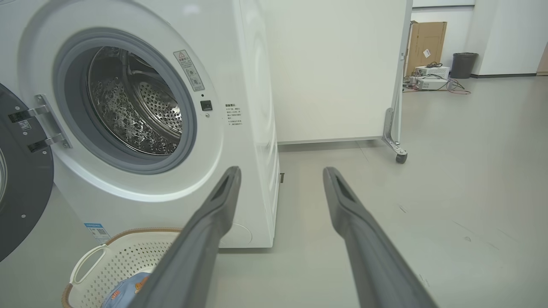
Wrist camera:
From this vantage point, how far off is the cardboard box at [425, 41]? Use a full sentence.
Looking through the camera, the cardboard box at [425, 41] is about 245 centimeters away.
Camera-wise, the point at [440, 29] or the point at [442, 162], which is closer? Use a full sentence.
Of the point at [440, 29] and the point at [442, 162], the shallower in depth is the point at [442, 162].
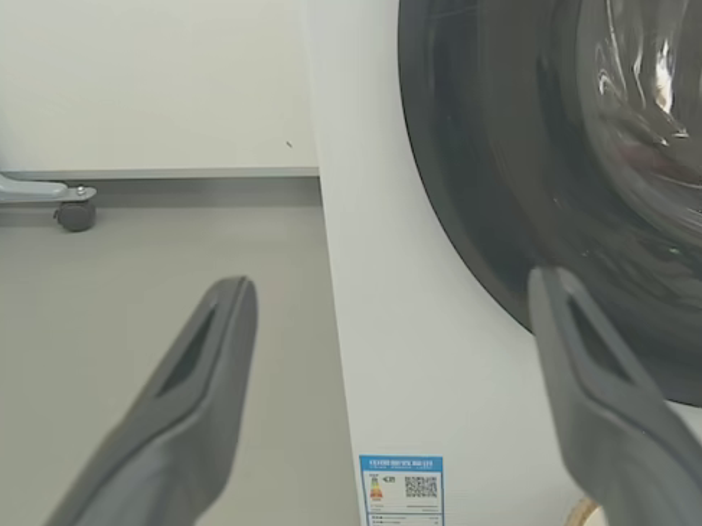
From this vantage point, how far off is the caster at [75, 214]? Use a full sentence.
Looking through the camera, the caster at [75, 214] is about 109 centimeters away.
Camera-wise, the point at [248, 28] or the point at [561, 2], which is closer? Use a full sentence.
Of the point at [248, 28] and the point at [561, 2], the shallower in depth is the point at [561, 2].
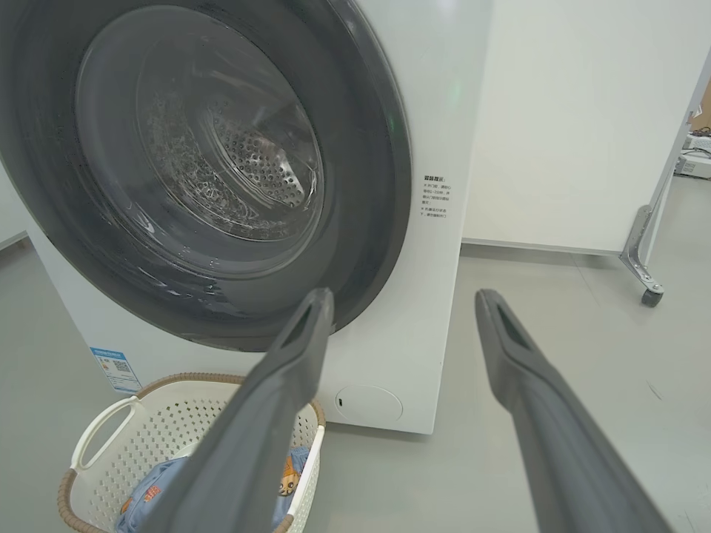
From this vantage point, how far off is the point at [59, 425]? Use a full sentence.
Looking through the camera, the point at [59, 425] is about 64 centimeters away.
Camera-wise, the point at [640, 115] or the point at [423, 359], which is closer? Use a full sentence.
Of the point at [640, 115] and the point at [423, 359], the shallower in depth is the point at [423, 359].
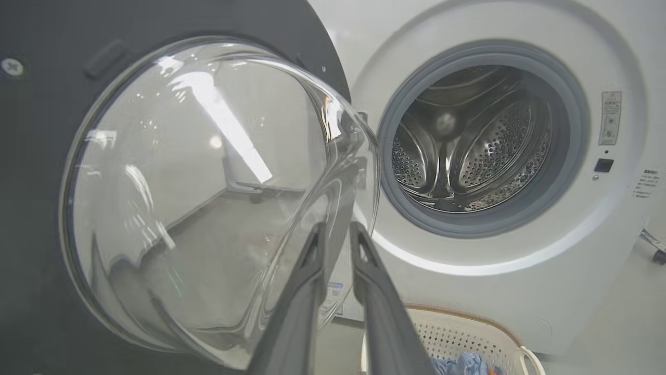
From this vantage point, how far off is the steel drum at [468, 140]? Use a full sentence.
Looking through the camera, the steel drum at [468, 140] is about 45 centimeters away.
